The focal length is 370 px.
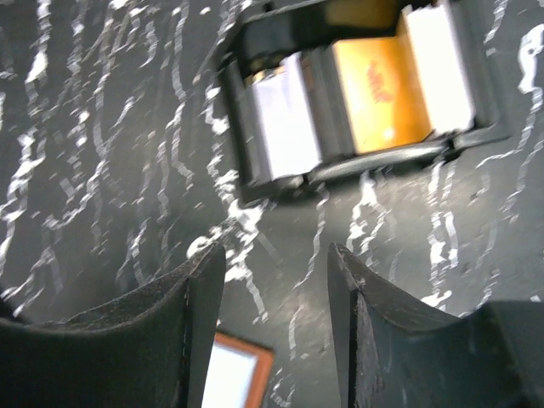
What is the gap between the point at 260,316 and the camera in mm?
311

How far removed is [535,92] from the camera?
0.274m

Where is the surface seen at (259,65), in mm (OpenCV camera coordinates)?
(-9, -110, 293)

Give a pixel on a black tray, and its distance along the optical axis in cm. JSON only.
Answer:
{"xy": [374, 157], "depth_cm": 22.2}

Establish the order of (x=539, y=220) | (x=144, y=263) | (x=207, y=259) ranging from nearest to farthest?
1. (x=207, y=259)
2. (x=539, y=220)
3. (x=144, y=263)

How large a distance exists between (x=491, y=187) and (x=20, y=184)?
41.7 cm

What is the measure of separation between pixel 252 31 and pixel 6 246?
0.304m

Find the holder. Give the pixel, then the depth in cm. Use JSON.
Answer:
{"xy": [240, 374], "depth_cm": 30.1}

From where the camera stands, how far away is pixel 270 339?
309mm

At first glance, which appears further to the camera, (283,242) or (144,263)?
(144,263)

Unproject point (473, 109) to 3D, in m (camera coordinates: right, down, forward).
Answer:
(0.127, -0.060, 0.226)

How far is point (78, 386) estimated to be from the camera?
0.054m

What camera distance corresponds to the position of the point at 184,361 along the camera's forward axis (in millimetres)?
93

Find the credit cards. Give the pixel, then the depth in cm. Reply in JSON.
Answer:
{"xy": [379, 85], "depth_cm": 27.5}

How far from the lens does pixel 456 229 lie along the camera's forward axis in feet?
0.927

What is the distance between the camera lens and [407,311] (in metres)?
0.075

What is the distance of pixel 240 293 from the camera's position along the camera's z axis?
31.5cm

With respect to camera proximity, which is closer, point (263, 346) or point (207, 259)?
point (207, 259)

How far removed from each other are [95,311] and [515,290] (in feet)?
0.984
